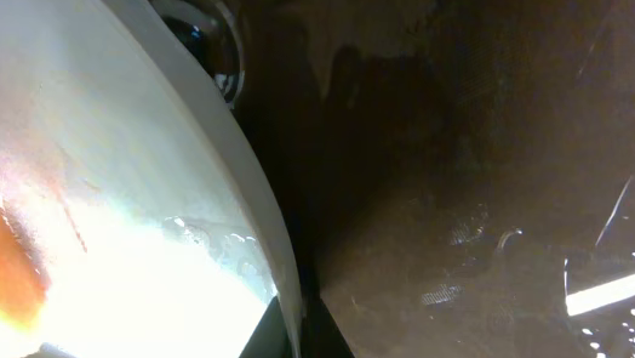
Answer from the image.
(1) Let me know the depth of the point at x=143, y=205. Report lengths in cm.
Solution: 10.7 cm
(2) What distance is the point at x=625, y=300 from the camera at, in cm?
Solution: 7.5 cm
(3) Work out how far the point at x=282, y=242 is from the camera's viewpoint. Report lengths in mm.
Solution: 92 mm
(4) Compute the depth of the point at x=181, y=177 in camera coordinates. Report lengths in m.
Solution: 0.098 m
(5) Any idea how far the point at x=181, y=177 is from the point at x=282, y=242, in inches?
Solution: 1.2 in
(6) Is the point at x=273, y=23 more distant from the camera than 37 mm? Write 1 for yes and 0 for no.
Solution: 1
